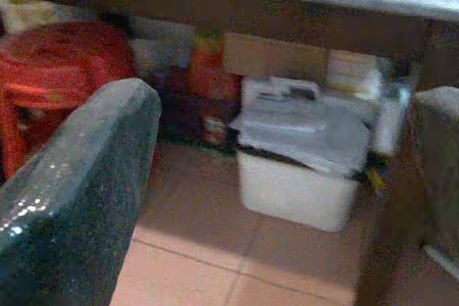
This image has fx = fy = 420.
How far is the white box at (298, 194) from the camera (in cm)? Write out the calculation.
Physical size ≈ 28.6 cm
Opposite edges: (239, 179), (350, 208)
Size in pixels = √((350 − 239)² + (208 − 179)²) = 115 px
Depth = focal length × physical size / size in pixels = 420 × 28.6 / 115 = 104.5 cm
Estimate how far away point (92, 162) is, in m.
0.065
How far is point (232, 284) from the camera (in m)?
0.940
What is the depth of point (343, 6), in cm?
56.4
